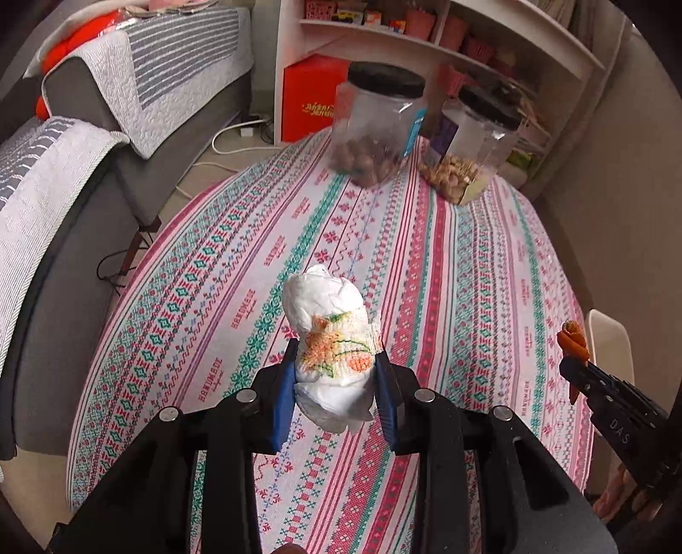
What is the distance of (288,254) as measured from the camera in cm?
27.0

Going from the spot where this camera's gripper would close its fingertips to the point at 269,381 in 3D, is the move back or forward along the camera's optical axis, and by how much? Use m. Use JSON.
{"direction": "back", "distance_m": 0.043}

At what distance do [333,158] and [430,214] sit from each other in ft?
0.52

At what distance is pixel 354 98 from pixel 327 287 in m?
0.25

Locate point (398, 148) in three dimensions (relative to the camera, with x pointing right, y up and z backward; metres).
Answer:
(0.082, 0.174, -0.305)

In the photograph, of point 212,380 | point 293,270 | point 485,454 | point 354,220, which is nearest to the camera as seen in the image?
point 485,454

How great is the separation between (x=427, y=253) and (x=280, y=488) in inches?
11.31

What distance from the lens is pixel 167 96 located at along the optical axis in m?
0.40

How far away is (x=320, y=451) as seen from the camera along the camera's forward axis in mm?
178

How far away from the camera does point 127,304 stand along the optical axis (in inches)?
8.15

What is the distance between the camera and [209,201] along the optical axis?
30.0cm

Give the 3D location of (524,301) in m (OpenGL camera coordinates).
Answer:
(0.249, -0.025, -0.282)

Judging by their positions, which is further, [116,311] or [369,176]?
[369,176]

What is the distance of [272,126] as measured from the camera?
2.774 ft

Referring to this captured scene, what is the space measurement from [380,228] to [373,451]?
0.24m

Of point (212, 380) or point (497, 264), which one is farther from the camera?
point (497, 264)

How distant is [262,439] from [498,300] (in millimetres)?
308

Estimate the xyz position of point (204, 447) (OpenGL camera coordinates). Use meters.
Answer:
(-0.041, -0.051, -0.062)

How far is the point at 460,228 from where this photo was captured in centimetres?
32.8

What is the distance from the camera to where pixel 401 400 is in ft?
0.24

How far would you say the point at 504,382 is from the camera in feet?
0.74

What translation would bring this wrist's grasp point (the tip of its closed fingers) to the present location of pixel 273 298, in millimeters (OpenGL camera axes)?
(-59, 19, -111)

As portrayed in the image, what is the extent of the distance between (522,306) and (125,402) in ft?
1.50

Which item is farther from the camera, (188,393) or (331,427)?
(188,393)

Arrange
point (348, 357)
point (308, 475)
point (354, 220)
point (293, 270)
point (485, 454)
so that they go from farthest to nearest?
point (354, 220) → point (293, 270) → point (308, 475) → point (348, 357) → point (485, 454)

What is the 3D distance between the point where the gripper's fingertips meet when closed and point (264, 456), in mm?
124

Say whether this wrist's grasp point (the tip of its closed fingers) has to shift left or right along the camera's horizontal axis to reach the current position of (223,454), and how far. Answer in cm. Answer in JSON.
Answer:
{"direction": "left", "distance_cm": 2.8}
